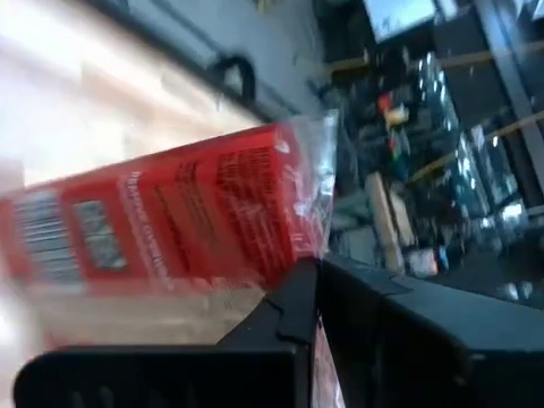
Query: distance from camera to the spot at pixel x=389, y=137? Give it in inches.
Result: approx. 151.7in
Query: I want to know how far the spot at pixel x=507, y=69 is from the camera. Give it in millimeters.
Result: approx. 3459mm
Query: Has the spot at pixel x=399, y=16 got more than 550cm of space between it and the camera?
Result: no
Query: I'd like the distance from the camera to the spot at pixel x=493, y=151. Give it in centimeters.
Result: approx. 350.5cm
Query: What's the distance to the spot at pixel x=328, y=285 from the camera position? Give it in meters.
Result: approx. 0.080m
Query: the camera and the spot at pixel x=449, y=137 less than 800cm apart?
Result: yes
